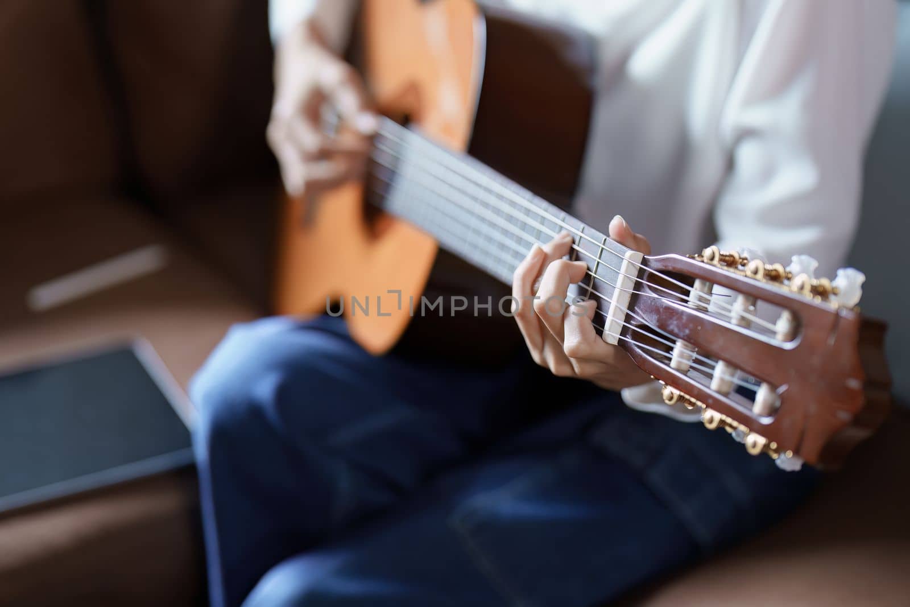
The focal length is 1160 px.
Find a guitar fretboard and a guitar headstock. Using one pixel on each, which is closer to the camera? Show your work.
Guitar fretboard: at (479, 209), depth ≈ 74.1 cm
Guitar headstock: at (762, 350), depth ≈ 54.8 cm
Depths: 54.8 < 74.1
Closer to the camera: guitar headstock
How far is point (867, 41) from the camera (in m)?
0.711
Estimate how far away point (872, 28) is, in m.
0.708
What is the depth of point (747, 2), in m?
0.725
